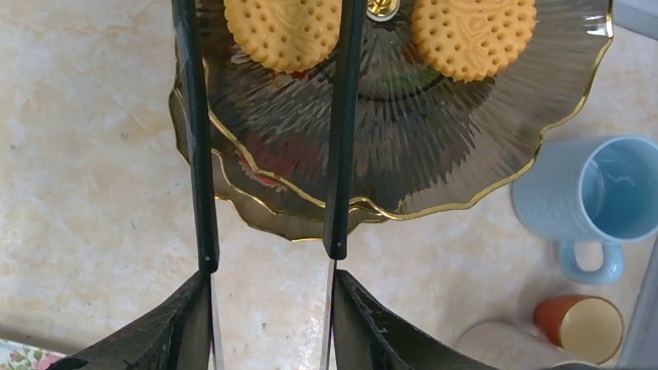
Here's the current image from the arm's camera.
- is the light-blue cup at pixel x=595, y=194 on the right or left of the robot hand in this shot?
[a] left [b] right
- [b] right
- Is the hand placed to the left of the small orange-brown cup at pixel x=578, y=319?
[a] Yes [b] No
- [a] Yes
- If someone slid the light-blue cup at pixel x=595, y=194 over to the small orange-brown cup at pixel x=578, y=319, would it travel up or down in the frame?
[a] up [b] down
- [b] down
